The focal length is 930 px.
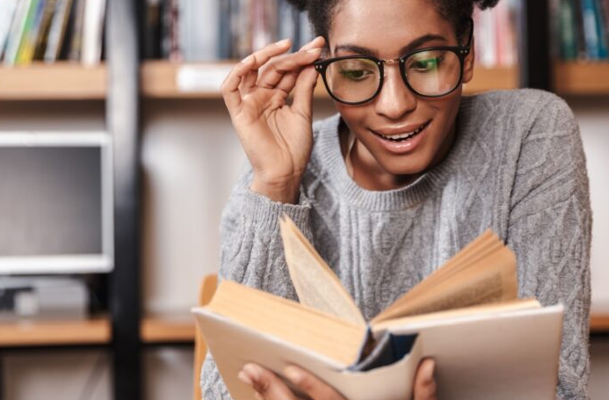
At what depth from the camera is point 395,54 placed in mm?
1147

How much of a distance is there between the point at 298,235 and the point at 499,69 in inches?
71.2

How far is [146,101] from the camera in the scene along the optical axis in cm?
277

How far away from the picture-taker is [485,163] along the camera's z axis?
1270 mm

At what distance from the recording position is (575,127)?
1.26m

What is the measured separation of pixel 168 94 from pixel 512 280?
184 cm

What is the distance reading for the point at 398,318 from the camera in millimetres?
729

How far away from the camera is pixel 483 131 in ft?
4.28

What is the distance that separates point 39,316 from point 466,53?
1616 mm

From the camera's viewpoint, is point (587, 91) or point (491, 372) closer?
point (491, 372)

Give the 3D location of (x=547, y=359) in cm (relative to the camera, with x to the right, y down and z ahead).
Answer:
(19, 13, 75)

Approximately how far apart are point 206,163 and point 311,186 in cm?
148

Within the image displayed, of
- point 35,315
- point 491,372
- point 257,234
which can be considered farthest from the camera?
point 35,315

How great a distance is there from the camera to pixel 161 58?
98.2 inches

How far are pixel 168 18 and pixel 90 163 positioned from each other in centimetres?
45

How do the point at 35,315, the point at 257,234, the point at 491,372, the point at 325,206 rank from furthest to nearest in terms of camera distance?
1. the point at 35,315
2. the point at 325,206
3. the point at 257,234
4. the point at 491,372

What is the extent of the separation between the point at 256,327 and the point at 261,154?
42cm

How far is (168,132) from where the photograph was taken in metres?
2.78

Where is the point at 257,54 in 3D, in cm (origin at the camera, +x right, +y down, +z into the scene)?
(-6, -18, 116)

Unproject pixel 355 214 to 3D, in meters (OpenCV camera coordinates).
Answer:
(0.07, 0.02, 1.32)

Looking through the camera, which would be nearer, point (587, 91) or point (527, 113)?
point (527, 113)

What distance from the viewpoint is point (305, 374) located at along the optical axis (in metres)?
0.76

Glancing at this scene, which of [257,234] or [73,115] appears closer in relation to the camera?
[257,234]
